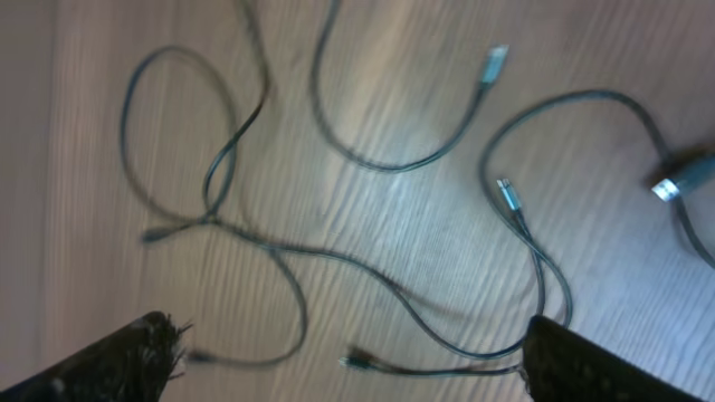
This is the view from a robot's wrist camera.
The depth of the spot at pixel (208, 29) is 36.2 centimetres.
The estimated distance from the spot at pixel (479, 201) to the spot at pixel (208, 29) is 31.2 centimetres.
Between the spot at pixel (415, 40) and the spot at pixel (194, 107), the nearer to the camera turns out to be the spot at pixel (415, 40).
The spot at pixel (331, 289) has a depth from the camera of 36.7 centimetres.
Judging by eye, the spot at pixel (468, 367) is 33.6 centimetres from the camera.
